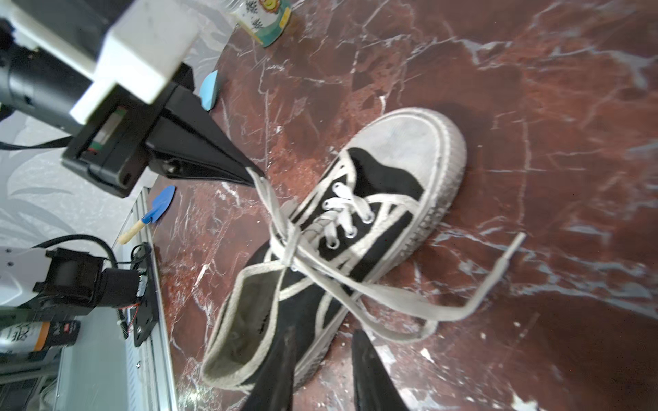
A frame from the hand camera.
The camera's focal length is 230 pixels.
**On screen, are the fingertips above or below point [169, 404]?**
above

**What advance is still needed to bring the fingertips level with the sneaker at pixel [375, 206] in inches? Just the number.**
3.0

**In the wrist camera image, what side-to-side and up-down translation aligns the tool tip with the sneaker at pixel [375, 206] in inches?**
right by 1.5, then up by 0.7

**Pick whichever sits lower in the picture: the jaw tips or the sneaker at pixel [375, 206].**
the jaw tips

